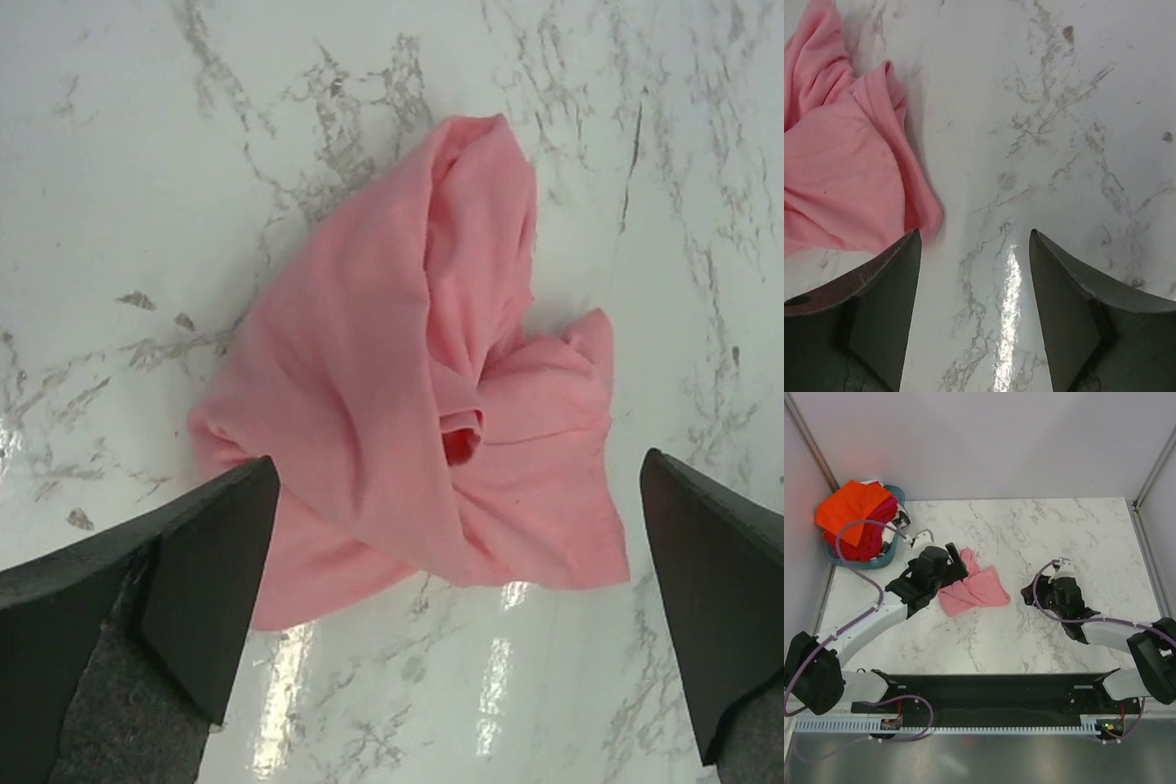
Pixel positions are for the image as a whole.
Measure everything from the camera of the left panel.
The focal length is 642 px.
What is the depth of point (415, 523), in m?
0.25
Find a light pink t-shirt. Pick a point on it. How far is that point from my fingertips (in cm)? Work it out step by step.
Where the fingertips would meet: pixel (456, 474), depth: about 14.9 cm
Light pink t-shirt: pixel (407, 410), depth: about 23.6 cm
Ahead = object depth - fingertip depth = 23.6 - 14.9 = 8.7 cm
Right of the fingertips: about -1.9 cm
Down from the fingertips: about -1.3 cm
Total distance = sqrt(ahead^2 + right^2 + down^2) = sqrt(8.7^2 + (-1.9)^2 + (-1.3)^2) = 9.0 cm
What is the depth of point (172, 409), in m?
0.27
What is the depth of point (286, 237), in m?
0.29
